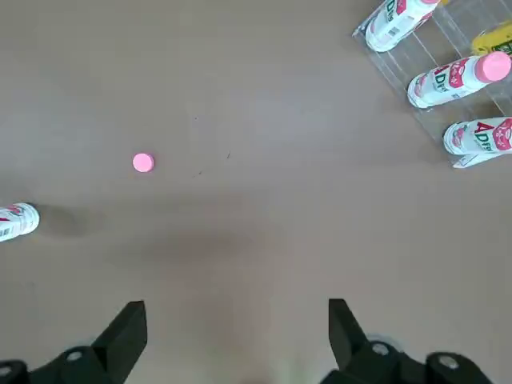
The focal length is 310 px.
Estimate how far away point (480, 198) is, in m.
0.65
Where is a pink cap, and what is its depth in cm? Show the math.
Position in the image: (142, 164)
Edges: (132, 162), (154, 162)
Size in pixels = 154 − 132 = 22 px
Physical size ≈ 4.6 cm
Distance from the camera = focal length × physical size / size in pixels = 310 × 4.6 / 22 = 64.8 cm
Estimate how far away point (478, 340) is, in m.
0.69
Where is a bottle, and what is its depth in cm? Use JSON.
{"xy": [16, 222], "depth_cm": 59.1}
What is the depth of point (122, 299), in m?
0.69
